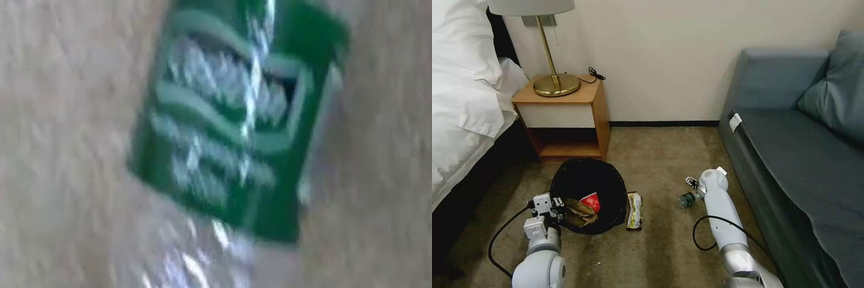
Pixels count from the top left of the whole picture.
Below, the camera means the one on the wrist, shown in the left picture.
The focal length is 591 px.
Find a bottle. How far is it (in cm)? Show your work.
Pixel: (240, 102)
Edges: (167, 12), (343, 60)
Size in pixels = √((343 − 167)² + (60 − 12)²) = 182 px
Physical size ≈ 5.5 cm
Depth = focal length × physical size ÷ size in pixels = 591 × 5.5 ÷ 182 = 17.9 cm
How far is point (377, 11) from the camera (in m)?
0.21
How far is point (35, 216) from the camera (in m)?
0.27
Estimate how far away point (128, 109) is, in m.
0.25
